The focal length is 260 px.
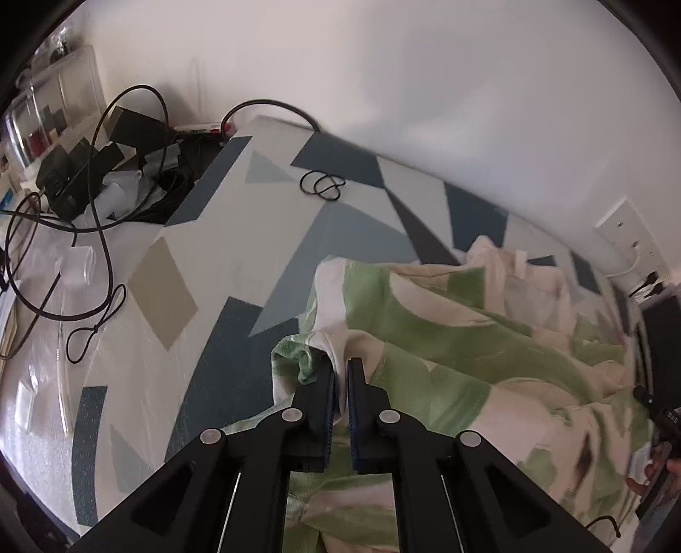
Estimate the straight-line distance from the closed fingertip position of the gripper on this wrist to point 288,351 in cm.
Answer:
2.8

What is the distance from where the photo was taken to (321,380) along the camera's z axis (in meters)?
0.099

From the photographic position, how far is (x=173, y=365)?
0.493 ft

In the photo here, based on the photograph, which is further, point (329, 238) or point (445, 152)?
point (445, 152)

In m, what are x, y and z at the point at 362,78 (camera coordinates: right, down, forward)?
(0.026, -0.248, 0.221)

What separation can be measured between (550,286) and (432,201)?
18.8 centimetres

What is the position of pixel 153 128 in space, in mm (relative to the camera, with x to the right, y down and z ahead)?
(-251, -225, 229)

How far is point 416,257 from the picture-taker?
0.236 meters

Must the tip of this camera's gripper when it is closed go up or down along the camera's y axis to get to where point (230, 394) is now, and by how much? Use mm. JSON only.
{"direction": "down", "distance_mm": 31}

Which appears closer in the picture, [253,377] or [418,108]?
[253,377]

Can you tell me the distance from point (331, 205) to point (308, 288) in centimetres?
9.5

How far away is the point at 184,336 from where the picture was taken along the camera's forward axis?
0.531 feet

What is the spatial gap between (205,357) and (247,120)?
1.024 feet

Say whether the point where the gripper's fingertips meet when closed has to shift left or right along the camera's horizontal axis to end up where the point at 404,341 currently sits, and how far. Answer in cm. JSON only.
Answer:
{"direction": "right", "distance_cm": 4.0}

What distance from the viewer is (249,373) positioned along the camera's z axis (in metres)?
0.165

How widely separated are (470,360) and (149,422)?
0.229 metres

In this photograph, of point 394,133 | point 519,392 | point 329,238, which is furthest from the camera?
point 394,133

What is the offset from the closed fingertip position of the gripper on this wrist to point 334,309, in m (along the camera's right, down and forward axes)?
(-0.003, -0.027, 0.027)

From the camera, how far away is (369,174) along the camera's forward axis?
279mm

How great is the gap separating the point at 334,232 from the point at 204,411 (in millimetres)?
182

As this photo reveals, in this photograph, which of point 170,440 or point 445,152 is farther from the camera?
point 445,152

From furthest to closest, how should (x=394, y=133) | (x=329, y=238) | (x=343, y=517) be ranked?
1. (x=394, y=133)
2. (x=329, y=238)
3. (x=343, y=517)

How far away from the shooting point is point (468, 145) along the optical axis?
25.9 centimetres

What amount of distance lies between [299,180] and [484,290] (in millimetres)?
210

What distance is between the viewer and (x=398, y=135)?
27.7 centimetres

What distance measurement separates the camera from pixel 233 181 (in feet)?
0.755

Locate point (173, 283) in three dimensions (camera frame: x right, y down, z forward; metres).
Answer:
(-0.130, -0.010, 0.174)
